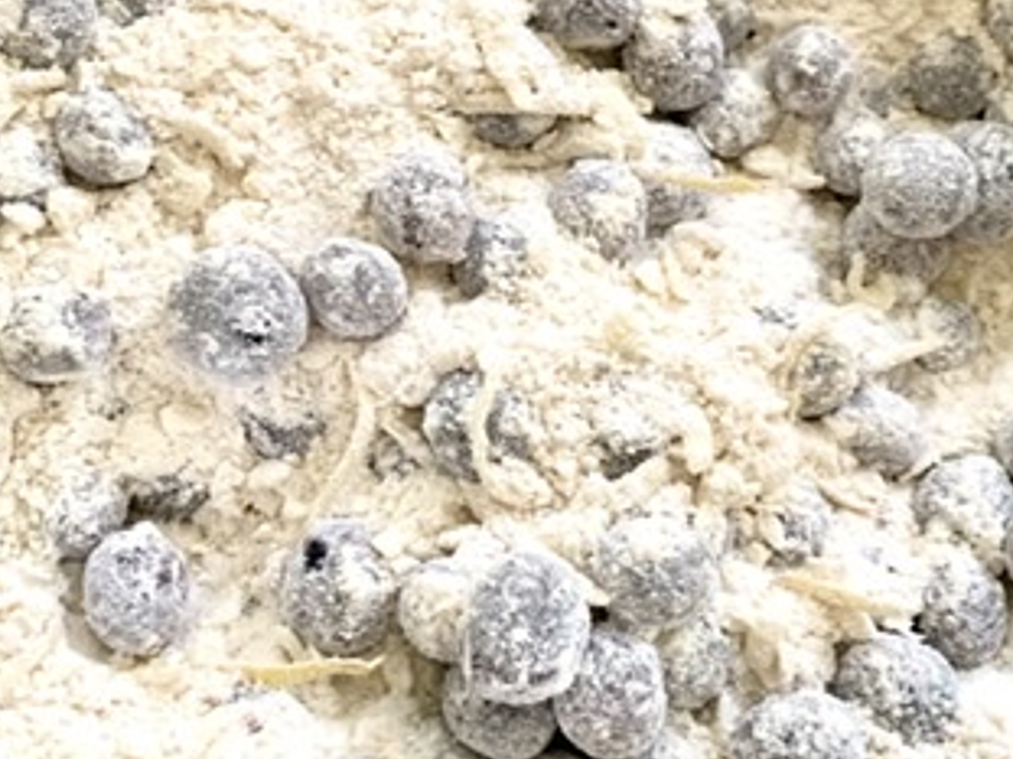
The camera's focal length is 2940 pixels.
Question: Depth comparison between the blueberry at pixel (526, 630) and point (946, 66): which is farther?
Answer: point (946, 66)

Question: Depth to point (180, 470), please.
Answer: 12.1 in

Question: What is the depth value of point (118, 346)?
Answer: 12.1 in

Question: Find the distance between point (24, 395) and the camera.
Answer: 12.0 in

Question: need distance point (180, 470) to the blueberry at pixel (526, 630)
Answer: 1.7 in

